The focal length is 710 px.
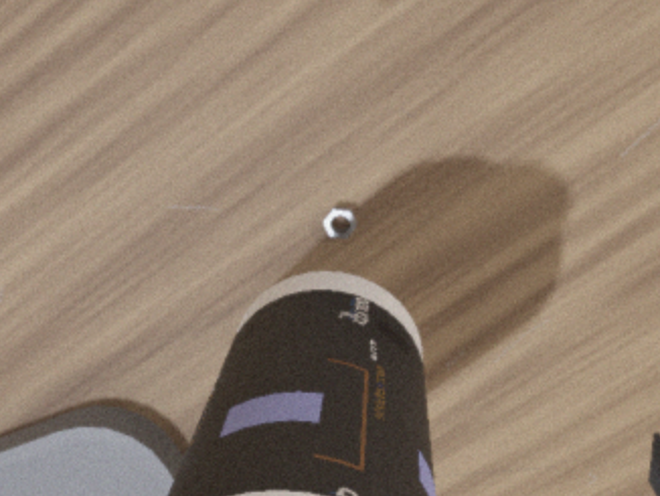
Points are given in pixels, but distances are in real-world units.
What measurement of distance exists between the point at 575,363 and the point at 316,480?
0.14m

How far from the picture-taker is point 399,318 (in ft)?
0.78

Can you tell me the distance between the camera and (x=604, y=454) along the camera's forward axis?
26.6 centimetres

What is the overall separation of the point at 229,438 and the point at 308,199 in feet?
0.31

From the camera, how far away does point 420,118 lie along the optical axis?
0.23 meters

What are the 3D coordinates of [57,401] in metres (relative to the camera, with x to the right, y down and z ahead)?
(-0.102, 0.058, 0.275)

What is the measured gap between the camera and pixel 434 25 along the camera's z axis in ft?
0.70

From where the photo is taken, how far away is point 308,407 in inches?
6.74

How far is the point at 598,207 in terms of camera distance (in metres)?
0.23

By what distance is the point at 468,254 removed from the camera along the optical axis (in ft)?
0.79

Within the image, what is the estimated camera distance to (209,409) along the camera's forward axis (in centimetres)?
19.2

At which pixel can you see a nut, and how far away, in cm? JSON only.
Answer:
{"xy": [341, 231], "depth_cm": 23.8}

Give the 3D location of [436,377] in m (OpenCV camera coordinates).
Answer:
(0.039, 0.047, 0.259)
